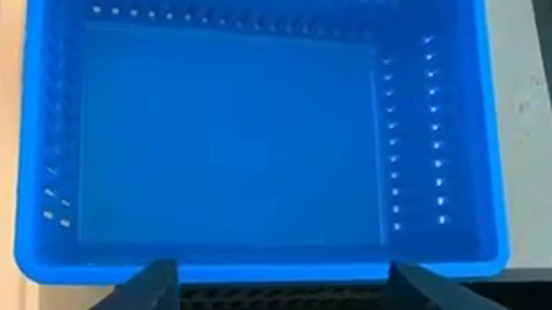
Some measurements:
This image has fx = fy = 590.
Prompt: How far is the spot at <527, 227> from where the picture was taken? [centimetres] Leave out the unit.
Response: 147.1

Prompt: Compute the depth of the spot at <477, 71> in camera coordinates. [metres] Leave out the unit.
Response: 0.234

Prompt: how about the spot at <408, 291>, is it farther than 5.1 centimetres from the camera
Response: Yes.

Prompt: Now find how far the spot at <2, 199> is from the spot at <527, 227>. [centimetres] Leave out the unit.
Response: 137.7

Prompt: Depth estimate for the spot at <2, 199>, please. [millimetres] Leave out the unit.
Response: 352

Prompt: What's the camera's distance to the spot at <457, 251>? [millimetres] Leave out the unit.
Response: 228

